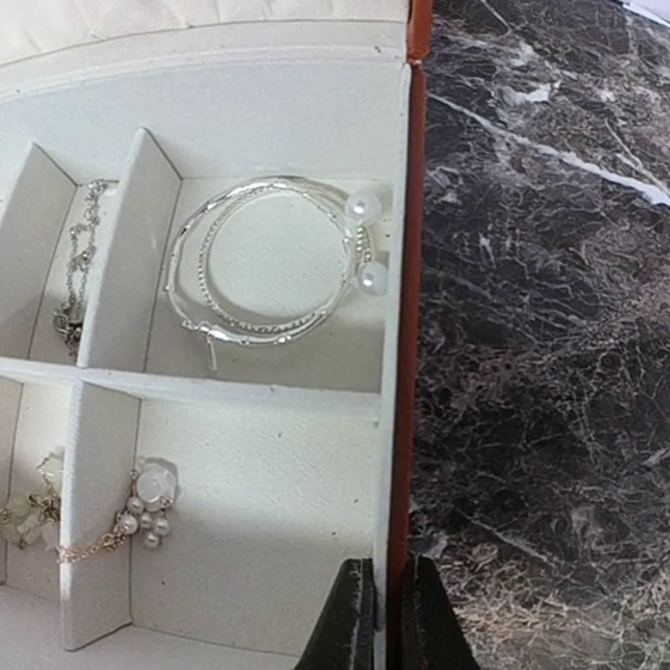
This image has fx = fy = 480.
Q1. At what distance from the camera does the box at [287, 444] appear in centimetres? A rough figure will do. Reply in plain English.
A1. In camera coordinates, the box at [287, 444] has a depth of 14 centimeters.

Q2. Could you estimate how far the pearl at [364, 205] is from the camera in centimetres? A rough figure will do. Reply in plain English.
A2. From the lens, the pearl at [364, 205] is about 15 centimeters away.

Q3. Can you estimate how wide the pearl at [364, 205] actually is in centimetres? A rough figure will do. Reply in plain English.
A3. Side to side, the width of the pearl at [364, 205] is about 1 centimeter.

